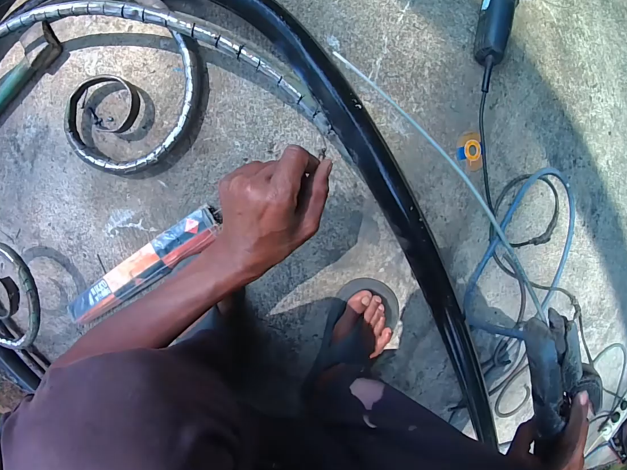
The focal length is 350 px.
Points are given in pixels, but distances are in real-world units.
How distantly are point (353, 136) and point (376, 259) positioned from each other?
0.685ft

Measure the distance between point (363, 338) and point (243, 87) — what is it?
0.394 metres

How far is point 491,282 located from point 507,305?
7.7 cm

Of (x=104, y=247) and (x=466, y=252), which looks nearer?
(x=104, y=247)

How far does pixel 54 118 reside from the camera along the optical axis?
0.403m

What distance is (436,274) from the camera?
16.63 inches

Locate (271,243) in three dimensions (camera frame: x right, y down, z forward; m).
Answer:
(-0.035, 0.008, 0.293)

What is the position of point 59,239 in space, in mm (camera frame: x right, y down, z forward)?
(-398, 10, 448)

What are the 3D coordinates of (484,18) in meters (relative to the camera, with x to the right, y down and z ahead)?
(0.281, -0.315, 0.411)

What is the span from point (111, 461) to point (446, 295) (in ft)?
1.400

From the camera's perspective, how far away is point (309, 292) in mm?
516

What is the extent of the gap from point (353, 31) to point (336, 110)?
16.8cm

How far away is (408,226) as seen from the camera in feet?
1.296

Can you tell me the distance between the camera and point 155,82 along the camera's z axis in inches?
16.25

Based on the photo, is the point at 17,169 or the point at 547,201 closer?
the point at 17,169

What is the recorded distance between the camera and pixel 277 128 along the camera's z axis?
45.1cm

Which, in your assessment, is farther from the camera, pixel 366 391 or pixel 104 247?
pixel 104 247

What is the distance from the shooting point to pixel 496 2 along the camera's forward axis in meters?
0.388

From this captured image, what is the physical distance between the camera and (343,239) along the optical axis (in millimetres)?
500

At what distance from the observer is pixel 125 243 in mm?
464

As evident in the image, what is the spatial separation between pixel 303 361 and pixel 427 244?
28.7 centimetres
